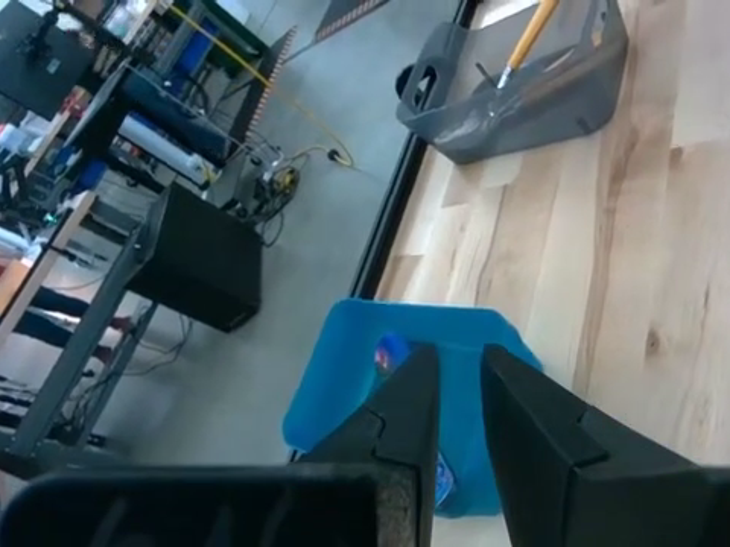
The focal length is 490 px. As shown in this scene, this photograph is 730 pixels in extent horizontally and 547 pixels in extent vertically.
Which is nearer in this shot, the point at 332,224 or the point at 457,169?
the point at 457,169

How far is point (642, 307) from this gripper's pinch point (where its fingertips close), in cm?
25.0

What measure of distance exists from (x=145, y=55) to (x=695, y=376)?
11.239 feet

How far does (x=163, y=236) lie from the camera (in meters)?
2.307

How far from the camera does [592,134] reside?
0.401 metres

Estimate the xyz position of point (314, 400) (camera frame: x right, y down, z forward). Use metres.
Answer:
(-0.041, 0.106, 0.416)

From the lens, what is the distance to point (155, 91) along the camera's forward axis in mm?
3320

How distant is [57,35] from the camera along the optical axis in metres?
2.894

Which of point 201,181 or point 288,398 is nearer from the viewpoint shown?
point 288,398

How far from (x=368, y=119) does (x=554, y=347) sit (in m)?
2.534

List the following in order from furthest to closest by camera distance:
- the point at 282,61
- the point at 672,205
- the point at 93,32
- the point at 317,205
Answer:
the point at 282,61, the point at 93,32, the point at 317,205, the point at 672,205

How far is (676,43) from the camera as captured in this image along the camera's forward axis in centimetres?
38.1

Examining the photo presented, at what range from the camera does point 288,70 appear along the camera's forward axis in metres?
4.127

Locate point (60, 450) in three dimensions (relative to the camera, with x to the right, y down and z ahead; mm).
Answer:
(-1472, 862, 2526)

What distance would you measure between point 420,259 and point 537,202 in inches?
5.00

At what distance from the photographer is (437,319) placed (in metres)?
0.358

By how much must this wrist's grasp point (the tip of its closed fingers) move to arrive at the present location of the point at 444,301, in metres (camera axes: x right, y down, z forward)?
(0.050, 0.005, 0.325)

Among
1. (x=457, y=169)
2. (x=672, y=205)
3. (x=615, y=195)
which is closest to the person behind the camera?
(x=672, y=205)

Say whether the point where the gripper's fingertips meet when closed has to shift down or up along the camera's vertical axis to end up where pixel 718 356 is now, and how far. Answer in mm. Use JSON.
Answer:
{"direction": "down", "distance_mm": 27}

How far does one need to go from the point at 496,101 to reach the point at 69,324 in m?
3.210

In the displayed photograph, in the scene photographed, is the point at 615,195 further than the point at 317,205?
No

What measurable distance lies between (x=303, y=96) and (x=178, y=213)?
1.551 metres

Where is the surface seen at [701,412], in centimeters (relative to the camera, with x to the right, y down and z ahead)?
(18.4, 7.6, 25.0)

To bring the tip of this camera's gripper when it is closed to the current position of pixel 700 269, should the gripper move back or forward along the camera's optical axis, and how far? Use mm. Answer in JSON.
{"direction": "forward", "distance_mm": 178}

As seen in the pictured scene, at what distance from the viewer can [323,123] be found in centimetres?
312.0

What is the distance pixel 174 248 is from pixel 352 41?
2.048 metres

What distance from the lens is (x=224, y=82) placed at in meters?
4.739
